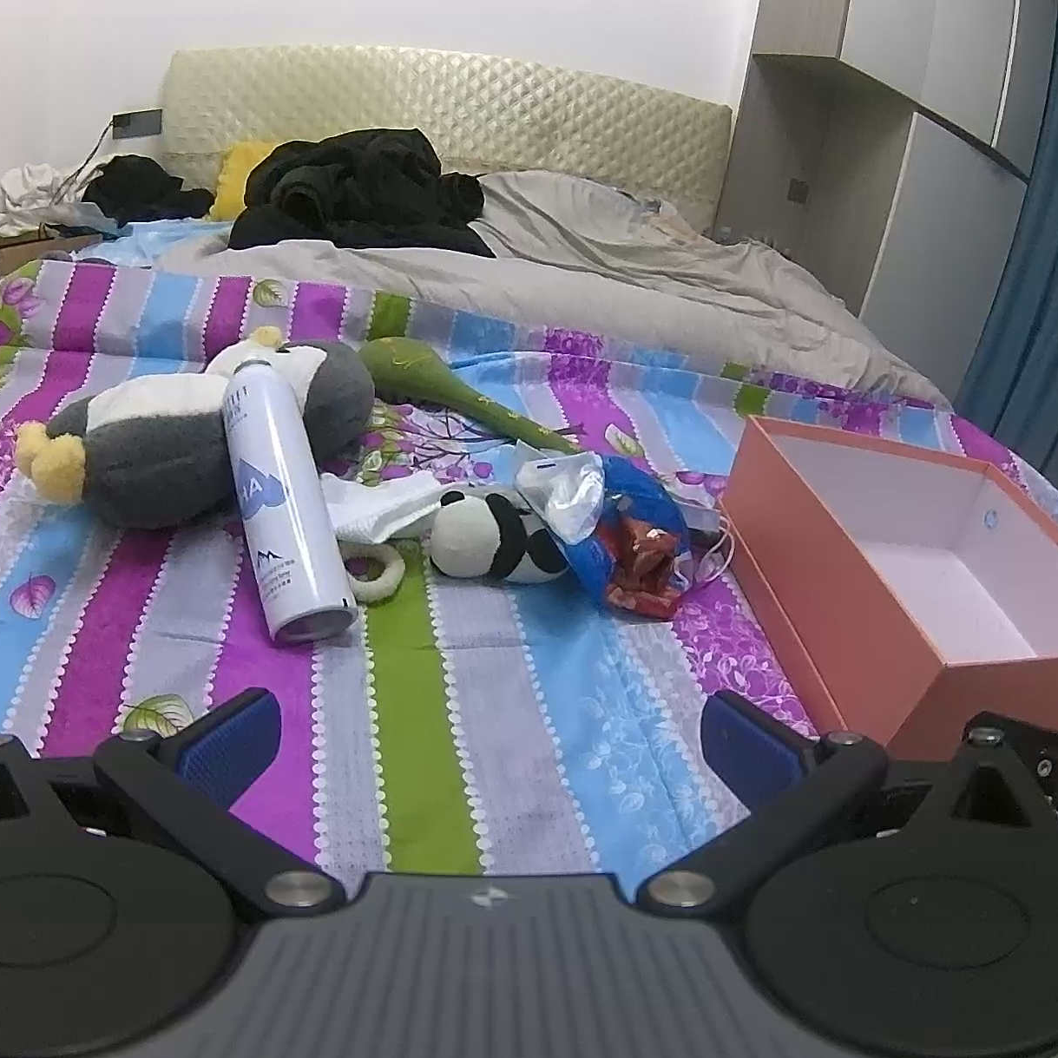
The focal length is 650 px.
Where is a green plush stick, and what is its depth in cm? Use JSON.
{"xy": [404, 366], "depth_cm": 69.8}
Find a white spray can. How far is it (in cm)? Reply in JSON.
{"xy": [303, 581], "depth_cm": 39.4}
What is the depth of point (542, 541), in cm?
46.5
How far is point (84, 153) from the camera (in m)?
1.55
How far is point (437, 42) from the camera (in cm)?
158.7
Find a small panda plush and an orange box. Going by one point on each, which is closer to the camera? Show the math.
Small panda plush: pixel (491, 535), depth: about 47.0 cm
Orange box: pixel (959, 585), depth: about 56.7 cm
Comparison: 47.0 < 56.7
Closer: small panda plush
